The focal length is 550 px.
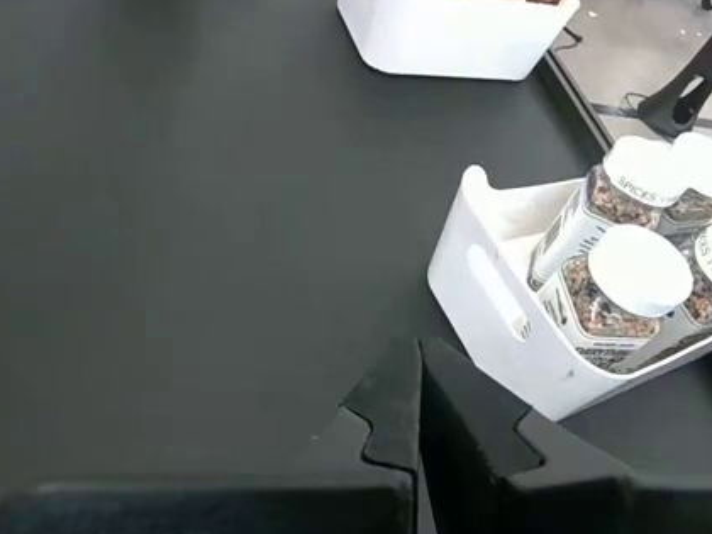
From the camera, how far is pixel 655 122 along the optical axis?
2184 millimetres

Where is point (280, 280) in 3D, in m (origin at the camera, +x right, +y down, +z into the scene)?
(-0.045, 0.008, 0.327)

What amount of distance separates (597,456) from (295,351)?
0.249 metres

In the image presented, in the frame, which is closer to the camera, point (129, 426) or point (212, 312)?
point (129, 426)

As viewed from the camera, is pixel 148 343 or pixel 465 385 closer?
pixel 465 385

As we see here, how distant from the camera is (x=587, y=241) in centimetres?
31.6

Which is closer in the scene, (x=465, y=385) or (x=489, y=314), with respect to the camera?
(x=465, y=385)

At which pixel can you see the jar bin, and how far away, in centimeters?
[500,297], 28.6 centimeters

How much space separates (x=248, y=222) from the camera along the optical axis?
1.135ft

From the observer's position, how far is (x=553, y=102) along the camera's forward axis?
535 millimetres

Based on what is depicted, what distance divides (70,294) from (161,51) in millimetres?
225

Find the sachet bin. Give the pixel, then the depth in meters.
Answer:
(456, 34), 0.470 meters

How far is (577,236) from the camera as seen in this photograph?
0.321 meters

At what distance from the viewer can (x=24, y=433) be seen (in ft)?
0.796

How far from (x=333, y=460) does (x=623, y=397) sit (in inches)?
13.11

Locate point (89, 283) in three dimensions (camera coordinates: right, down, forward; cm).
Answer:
(-14.2, 0.9, 29.3)

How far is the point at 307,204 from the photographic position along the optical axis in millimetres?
370

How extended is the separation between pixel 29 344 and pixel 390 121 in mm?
304

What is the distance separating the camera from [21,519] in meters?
0.035
